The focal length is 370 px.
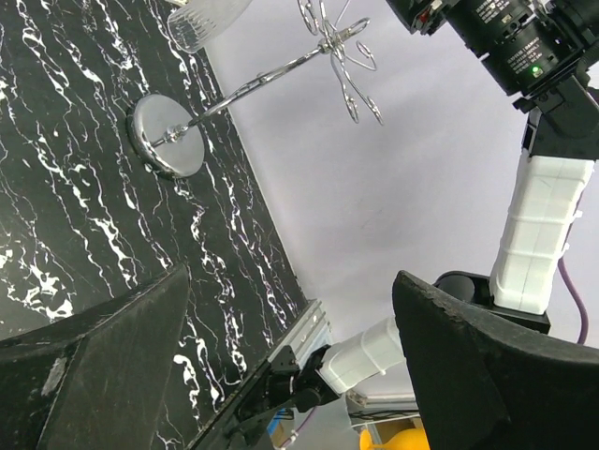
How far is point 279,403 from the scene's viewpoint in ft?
1.992

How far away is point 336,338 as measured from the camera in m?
0.930

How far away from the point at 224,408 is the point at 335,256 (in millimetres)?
408

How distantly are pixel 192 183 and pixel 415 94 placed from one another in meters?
0.449

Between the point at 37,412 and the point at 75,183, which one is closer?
the point at 37,412

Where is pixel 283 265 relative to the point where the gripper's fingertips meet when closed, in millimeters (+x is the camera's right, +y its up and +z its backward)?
(-20, -67, -676)

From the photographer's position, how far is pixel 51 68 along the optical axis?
471 millimetres

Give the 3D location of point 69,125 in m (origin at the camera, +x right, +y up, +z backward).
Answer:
(-0.291, 0.133, -0.473)

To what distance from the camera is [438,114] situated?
2.263 feet

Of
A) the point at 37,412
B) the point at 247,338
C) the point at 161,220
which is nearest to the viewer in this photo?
the point at 37,412

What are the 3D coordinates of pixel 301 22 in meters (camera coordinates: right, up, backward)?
(0.018, 0.422, -0.748)

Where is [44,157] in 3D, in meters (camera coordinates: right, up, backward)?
(-0.297, 0.084, -0.433)

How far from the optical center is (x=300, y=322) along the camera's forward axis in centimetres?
82.1

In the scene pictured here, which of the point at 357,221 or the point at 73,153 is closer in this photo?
the point at 73,153

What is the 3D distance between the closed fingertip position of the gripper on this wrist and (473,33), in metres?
0.340

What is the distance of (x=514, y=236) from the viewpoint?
1.317ft

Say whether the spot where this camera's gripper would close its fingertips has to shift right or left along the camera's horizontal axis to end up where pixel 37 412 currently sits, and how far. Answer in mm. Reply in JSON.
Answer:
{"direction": "left", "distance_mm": 42}

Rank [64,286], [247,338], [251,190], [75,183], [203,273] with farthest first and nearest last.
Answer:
[251,190] → [247,338] → [203,273] → [75,183] → [64,286]

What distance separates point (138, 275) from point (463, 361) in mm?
487

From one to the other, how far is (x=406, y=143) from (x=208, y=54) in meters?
0.469

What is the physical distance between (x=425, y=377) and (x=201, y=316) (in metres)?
0.511

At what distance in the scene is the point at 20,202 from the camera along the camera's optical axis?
0.398 meters

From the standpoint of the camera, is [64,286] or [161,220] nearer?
[64,286]

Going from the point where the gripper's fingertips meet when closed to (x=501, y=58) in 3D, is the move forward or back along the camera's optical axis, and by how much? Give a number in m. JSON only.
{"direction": "forward", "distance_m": 0.201}

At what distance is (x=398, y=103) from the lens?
0.712m

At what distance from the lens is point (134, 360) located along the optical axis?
0.099 meters

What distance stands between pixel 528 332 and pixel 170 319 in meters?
0.107
